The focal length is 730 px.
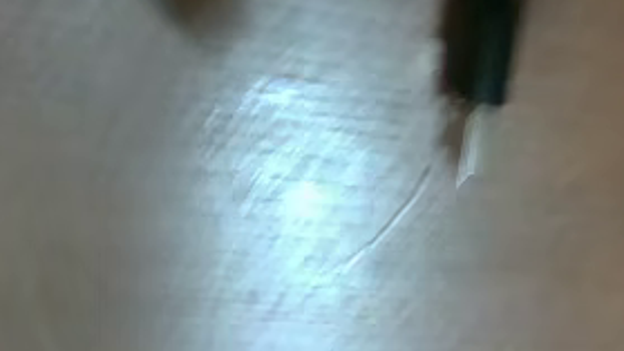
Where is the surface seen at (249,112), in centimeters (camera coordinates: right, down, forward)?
(-1.0, -1.1, 12.3)

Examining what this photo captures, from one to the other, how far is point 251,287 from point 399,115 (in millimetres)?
49

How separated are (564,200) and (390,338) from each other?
51 millimetres

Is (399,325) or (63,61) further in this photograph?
(399,325)

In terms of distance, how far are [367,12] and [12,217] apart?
7.4 cm

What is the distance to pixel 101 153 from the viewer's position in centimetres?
12.7

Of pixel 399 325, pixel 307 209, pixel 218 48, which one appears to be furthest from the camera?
pixel 399 325

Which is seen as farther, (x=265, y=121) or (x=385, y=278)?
(x=385, y=278)

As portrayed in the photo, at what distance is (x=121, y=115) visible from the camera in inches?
4.82

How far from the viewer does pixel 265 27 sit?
0.114 metres

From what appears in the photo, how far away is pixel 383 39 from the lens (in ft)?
0.381

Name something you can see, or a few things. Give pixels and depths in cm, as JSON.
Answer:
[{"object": "black plug", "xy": [477, 34], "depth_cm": 11.6}]

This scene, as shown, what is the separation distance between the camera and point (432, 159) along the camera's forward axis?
5.20 inches

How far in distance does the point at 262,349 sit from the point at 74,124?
0.067 m

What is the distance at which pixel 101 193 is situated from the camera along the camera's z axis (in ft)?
0.435

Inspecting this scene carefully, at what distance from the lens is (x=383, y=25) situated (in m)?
0.114

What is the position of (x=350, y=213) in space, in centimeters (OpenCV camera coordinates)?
(0.8, 0.7, 13.9)

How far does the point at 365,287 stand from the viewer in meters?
0.152
